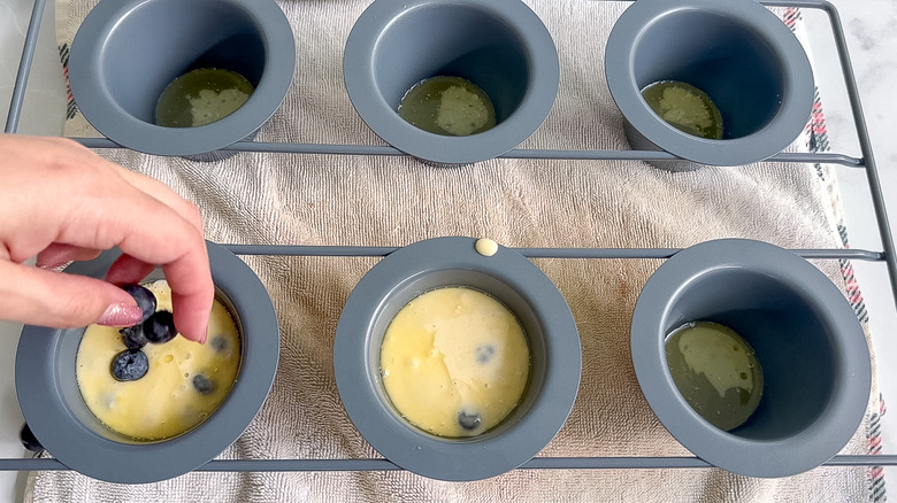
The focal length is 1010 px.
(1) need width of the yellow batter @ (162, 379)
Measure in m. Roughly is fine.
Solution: 0.06 metres
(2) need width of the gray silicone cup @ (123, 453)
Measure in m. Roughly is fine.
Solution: 0.09 metres
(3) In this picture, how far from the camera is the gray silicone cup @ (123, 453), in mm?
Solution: 340 millimetres
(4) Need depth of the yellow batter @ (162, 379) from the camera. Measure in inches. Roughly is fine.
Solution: 15 inches
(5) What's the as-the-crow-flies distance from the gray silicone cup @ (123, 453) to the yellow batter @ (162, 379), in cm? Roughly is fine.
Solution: 4 centimetres
